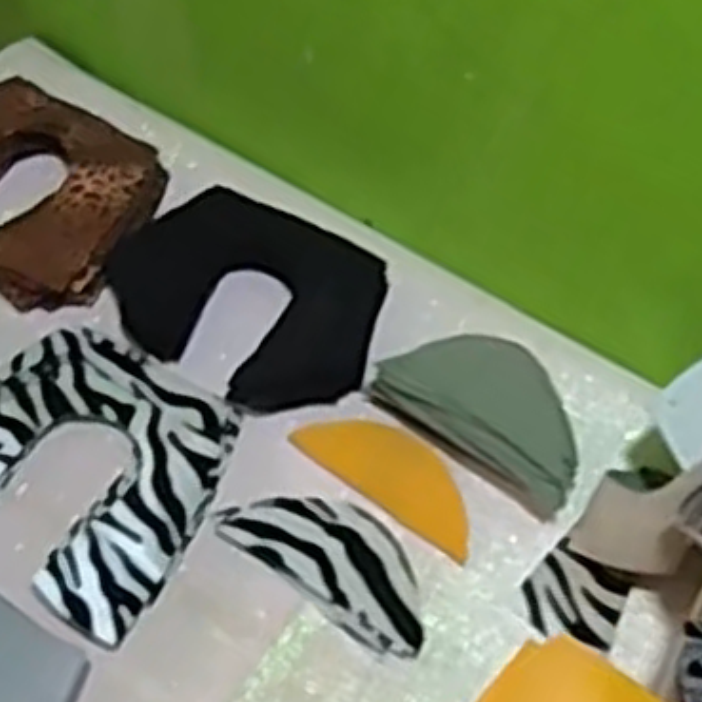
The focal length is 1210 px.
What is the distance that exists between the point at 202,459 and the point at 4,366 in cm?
12.8

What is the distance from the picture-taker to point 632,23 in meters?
0.587

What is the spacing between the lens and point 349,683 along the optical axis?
2.011ft

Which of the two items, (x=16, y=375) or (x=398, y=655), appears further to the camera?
(x=16, y=375)

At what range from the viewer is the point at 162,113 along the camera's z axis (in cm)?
86.1

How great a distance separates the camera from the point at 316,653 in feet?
2.030

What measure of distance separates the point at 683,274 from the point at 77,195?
0.371m

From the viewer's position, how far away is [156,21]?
0.783 m

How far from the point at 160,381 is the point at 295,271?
0.103 metres

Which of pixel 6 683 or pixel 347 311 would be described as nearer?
pixel 6 683

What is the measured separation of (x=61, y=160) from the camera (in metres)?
0.792

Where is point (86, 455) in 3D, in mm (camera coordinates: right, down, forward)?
(-144, 55, 663)

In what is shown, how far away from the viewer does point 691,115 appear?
606 millimetres

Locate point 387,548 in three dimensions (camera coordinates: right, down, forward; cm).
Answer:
(1.8, 10.1, 65.2)

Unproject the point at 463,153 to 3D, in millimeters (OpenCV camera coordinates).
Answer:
(66, -117, 705)

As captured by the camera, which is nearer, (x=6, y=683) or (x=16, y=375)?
(x=6, y=683)

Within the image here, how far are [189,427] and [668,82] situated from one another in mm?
316

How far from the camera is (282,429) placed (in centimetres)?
69.6

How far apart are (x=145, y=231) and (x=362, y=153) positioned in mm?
146

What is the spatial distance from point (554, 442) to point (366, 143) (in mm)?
218

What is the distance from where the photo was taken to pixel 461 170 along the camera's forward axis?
719 mm
